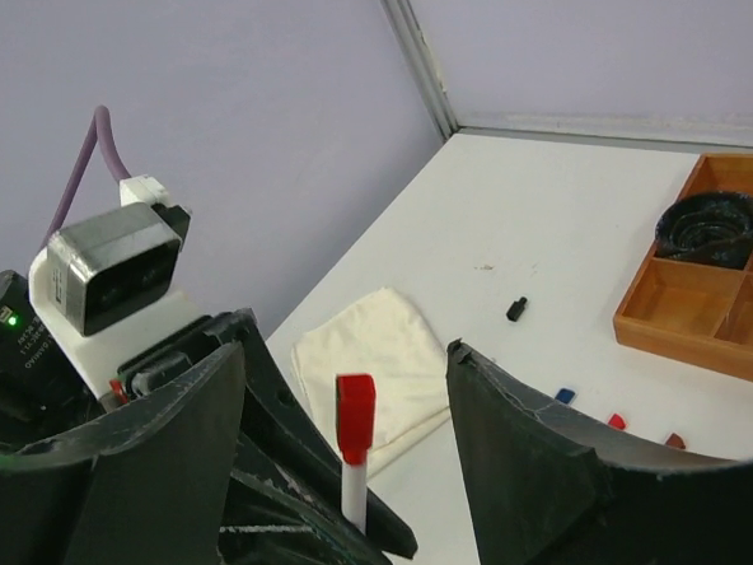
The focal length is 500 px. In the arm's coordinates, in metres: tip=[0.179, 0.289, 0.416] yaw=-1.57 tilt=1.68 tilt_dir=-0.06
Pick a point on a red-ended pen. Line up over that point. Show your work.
Red-ended pen: at (355, 387)
Where the gripper would land: (371, 379)
Offset right in the picture ≈ -0.005 m
Offset up in the picture ≈ -0.002 m
Picture right, in the arm's axes = (cos(yaw), sin(yaw)) = (cos(-1.57), sin(-1.57)) = (0.001, -1.000)
Picture up, in the arm's axes = (-sin(yaw), cos(yaw)) = (1.000, 0.001)
Move = offset right × picture right + offset up × picture up = -0.005 × (0.001, -1.000) + (-0.002) × (1.000, 0.001) = (-0.002, 0.005) m
Goal = tip + move = (0.179, 0.289) + (-0.002, 0.005) = (0.177, 0.294) m
Length of the move = √((-0.002)² + 0.005²) = 0.005 m
Already lined up (within 0.02 m)? 0.005 < 0.02, so yes
